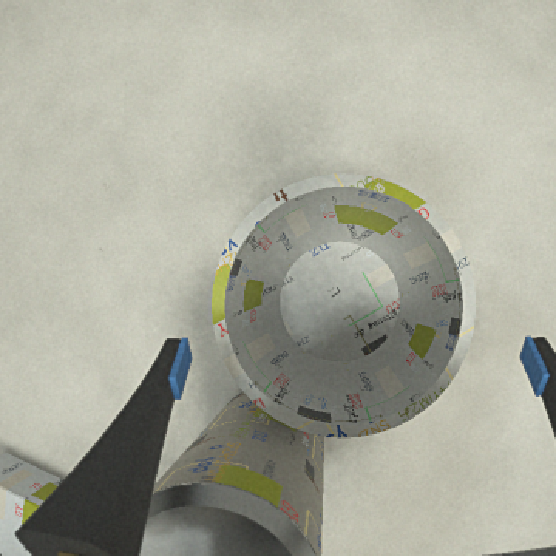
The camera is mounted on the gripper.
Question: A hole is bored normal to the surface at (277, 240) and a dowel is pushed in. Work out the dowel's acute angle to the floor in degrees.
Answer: 11

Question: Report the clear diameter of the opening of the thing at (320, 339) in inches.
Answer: 3

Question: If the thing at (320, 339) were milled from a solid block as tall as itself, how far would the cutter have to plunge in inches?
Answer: 3

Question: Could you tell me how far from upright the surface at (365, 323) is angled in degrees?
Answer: 90

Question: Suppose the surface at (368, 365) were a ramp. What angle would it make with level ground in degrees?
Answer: 69

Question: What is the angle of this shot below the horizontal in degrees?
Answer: 84

